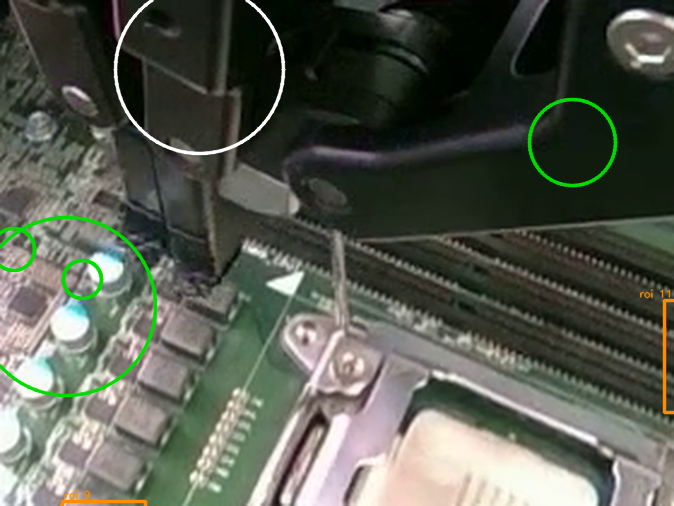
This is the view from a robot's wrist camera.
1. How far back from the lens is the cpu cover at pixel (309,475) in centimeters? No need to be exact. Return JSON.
{"value_cm": 19}
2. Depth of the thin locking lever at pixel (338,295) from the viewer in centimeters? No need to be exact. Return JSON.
{"value_cm": 21}
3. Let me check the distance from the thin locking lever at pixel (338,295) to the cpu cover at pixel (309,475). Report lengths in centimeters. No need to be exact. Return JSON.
{"value_cm": 4}
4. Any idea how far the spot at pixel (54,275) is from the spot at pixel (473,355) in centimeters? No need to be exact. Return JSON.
{"value_cm": 9}
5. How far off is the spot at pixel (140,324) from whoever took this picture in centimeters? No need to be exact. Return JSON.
{"value_cm": 21}
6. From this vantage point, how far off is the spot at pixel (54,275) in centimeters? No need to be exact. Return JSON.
{"value_cm": 21}
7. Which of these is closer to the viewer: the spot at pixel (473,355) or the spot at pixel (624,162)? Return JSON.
{"value": "spot at pixel (624,162)"}
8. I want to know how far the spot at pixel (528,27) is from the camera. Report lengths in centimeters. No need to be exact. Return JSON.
{"value_cm": 10}
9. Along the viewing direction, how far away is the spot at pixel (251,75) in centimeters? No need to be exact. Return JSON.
{"value_cm": 10}
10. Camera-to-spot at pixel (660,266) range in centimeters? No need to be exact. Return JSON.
{"value_cm": 23}
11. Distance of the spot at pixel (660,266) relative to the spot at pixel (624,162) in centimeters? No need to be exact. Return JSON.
{"value_cm": 15}
